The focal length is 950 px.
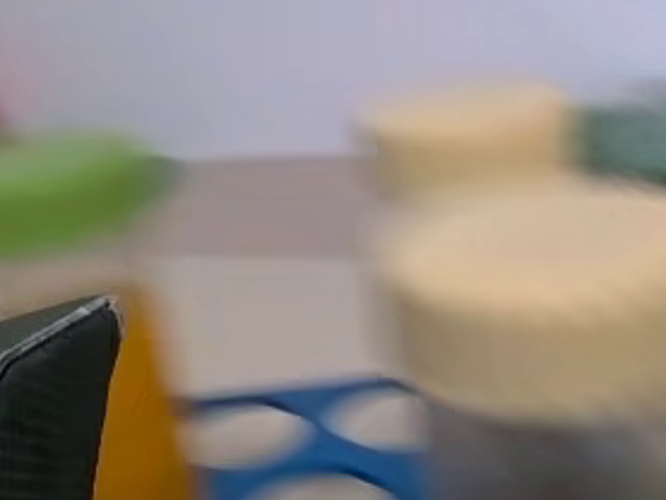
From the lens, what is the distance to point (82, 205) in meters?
0.144

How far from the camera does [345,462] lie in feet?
0.593

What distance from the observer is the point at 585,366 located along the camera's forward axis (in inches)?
3.42

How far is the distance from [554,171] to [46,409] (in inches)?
3.68

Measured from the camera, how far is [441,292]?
0.092 m

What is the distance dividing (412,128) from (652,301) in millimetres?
69

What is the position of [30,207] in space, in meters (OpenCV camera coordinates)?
(-0.045, -0.006, 0.144)

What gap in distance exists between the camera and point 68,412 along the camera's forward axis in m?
0.084

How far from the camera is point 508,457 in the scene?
0.094m

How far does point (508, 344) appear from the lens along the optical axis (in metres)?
0.088

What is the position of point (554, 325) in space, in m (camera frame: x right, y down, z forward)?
(0.020, 0.007, 0.085)

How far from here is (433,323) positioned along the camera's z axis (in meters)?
0.093

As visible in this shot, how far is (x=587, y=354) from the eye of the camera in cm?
8.6

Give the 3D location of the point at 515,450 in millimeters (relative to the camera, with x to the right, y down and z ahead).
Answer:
(18, 20, 93)
